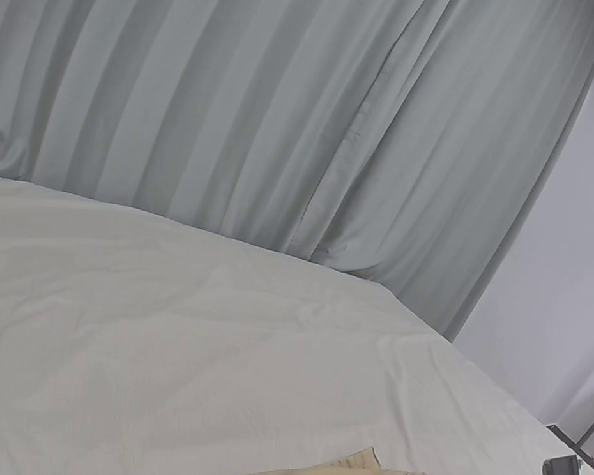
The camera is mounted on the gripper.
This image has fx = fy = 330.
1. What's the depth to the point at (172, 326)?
Around 50.9 centimeters
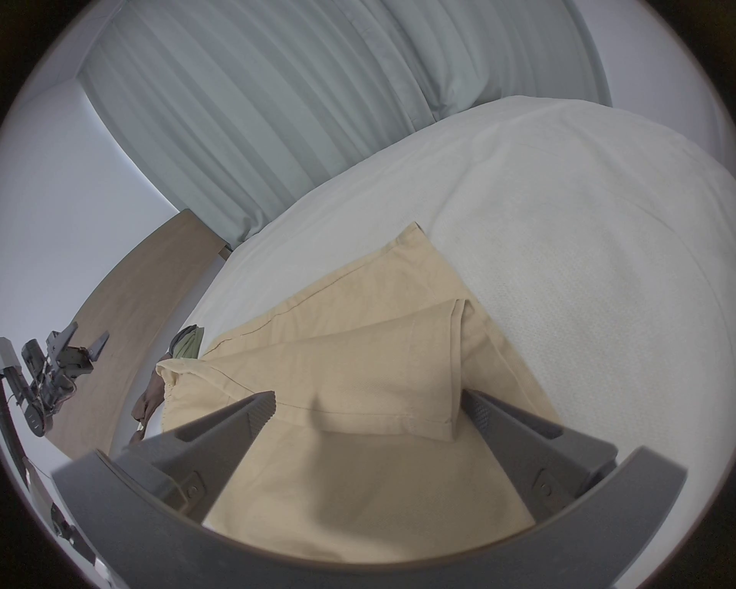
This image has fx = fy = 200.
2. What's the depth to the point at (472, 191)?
Around 20.1 centimeters
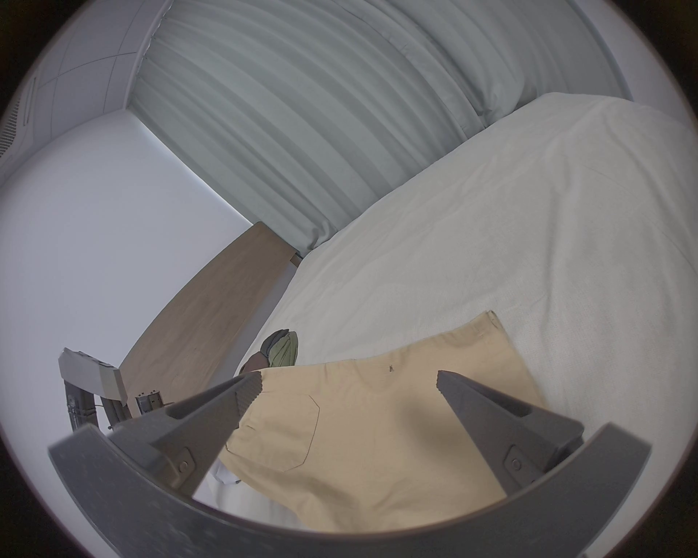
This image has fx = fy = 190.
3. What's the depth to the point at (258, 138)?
Around 94.4 centimeters
